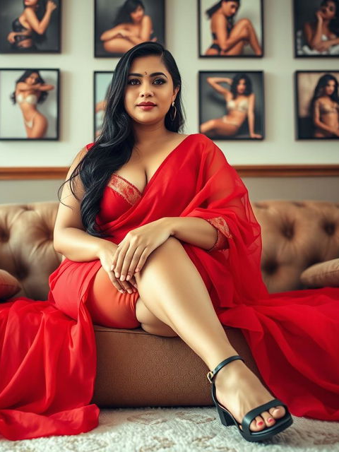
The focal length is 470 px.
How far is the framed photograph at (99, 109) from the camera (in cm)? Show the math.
Endpoints: (98, 71), (95, 140)
True span ≈ 38.7 cm
Span in the image = √((98 − 95)² + (140 − 71)²) = 69 px
Depth = focal length × true span ÷ span in the image = 470 × 38.7 ÷ 69 = 263.6 cm
